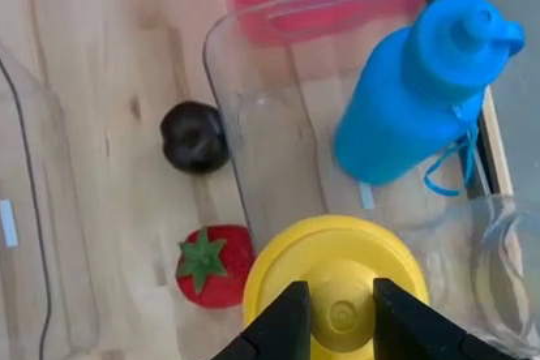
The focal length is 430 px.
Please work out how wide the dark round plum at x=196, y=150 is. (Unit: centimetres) ~4.7 centimetres
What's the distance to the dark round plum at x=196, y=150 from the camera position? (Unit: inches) ~12.5 inches
